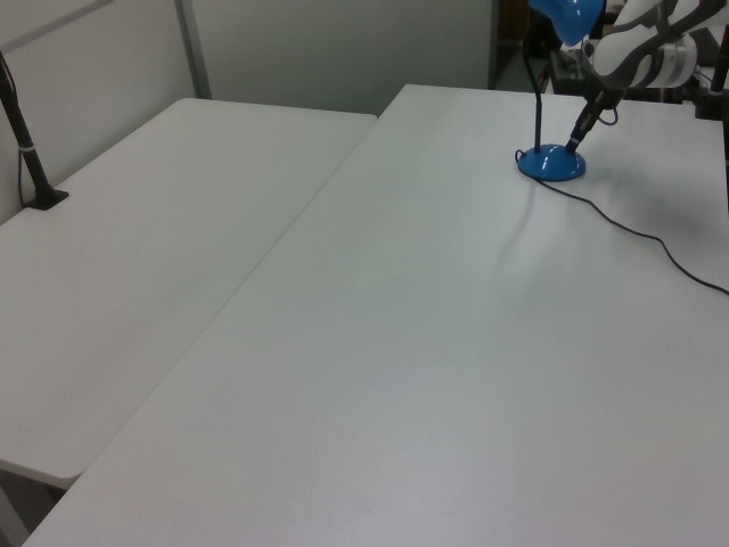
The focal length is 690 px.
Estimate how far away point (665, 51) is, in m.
1.147
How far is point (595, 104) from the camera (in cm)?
134.2
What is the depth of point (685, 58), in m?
1.162
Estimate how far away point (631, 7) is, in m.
1.209
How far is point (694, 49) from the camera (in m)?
1.168
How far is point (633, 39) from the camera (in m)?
1.111
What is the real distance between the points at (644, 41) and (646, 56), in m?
0.026
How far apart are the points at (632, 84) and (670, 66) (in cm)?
6.6
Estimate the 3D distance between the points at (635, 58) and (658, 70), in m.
0.065
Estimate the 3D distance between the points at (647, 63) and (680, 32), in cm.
8.8
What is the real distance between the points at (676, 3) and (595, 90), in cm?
29.1
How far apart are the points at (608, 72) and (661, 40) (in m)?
0.102
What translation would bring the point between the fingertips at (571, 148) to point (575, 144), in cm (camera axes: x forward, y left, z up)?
-2.8, -0.1, 0.4
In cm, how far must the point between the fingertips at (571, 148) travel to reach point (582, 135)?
9.5
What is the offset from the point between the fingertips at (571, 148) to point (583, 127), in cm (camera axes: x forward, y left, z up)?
-10.5, 0.7, 2.4
